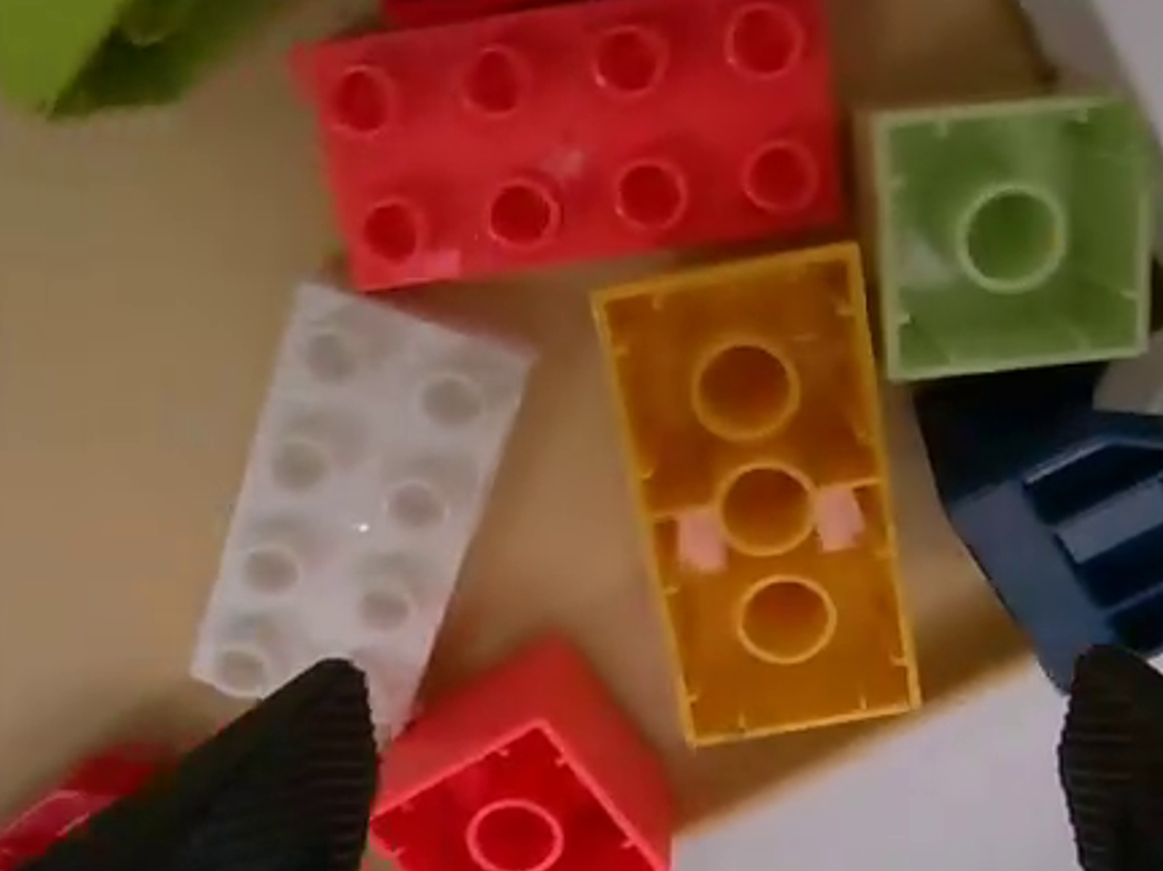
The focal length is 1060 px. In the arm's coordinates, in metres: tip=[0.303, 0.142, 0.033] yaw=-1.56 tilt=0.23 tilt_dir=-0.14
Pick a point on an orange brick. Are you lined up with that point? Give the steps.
Orange brick: at (767, 508)
Spot straight below the gripper: (710, 529)
Error right in the picture ~ 0.008 m
Error up in the picture ~ 0.002 m
Picture right, in the arm's axes = (cos(yaw), sin(yaw)) = (cos(-1.56), sin(-1.56)) = (0.011, -1.000)
Picture up, in the arm's axes = (-sin(yaw), cos(yaw)) = (1.000, 0.011)
Move = error right * picture right + error up * picture up = 0.008 * (0.011, -1.000) + 0.002 * (1.000, 0.011) = (0.002, -0.008) m
Goal = tip + move = (0.303, 0.142) + (0.002, -0.008) = (0.305, 0.134) m
Length of the move = sqrt(0.002**2 + (-0.008)**2) = 0.008 m
Lined up (within 0.02 m)? 0.008 < 0.02, so yes
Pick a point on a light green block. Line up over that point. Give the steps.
Light green block: at (1010, 241)
Spot straight below the gripper: (710, 529)
Error right in the picture ~ 0.037 m
Error up in the picture ~ 0.037 m
Picture right, in the arm's axes = (cos(yaw), sin(yaw)) = (cos(-1.56), sin(-1.56)) = (0.011, -1.000)
Picture up, in the arm's axes = (-sin(yaw), cos(yaw)) = (1.000, 0.011)
Move = error right * picture right + error up * picture up = 0.037 * (0.011, -1.000) + 0.037 * (1.000, 0.011) = (0.037, -0.037) m
Goal = tip + move = (0.303, 0.142) + (0.037, -0.037) = (0.340, 0.105) m
Length of the move = sqrt(0.037**2 + (-0.037)**2) = 0.052 m
Lined up to begin with (within 0.02 m)? 0.052 >= 0.02, so no
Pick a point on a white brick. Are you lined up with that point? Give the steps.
White brick: at (357, 497)
Spot straight below the gripper: (710, 529)
Error right in the picture ~ -0.048 m
Error up in the picture ~ 0.001 m
Picture right, in the arm's axes = (cos(yaw), sin(yaw)) = (cos(-1.56), sin(-1.56)) = (0.011, -1.000)
Picture up, in the arm's axes = (-sin(yaw), cos(yaw)) = (1.000, 0.011)
Move = error right * picture right + error up * picture up = -0.048 * (0.011, -1.000) + 0.001 * (1.000, 0.011) = (0.000, 0.048) m
Goal = tip + move = (0.303, 0.142) + (0.000, 0.048) = (0.303, 0.190) m
Length of the move = sqrt(0.000**2 + 0.048**2) = 0.048 m
Lined up (within 0.02 m)? 0.048 >= 0.02, so no
